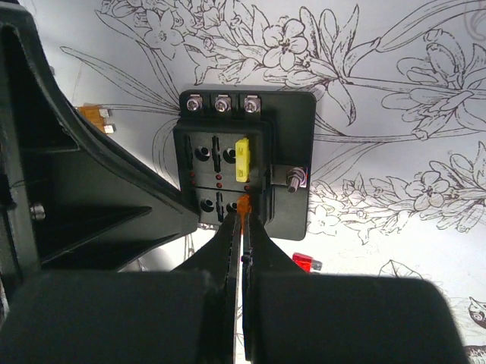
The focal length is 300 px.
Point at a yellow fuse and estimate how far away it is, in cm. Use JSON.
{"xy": [241, 147], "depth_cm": 13.6}
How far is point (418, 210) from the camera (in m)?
0.155
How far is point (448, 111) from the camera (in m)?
0.132
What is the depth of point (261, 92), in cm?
14.4
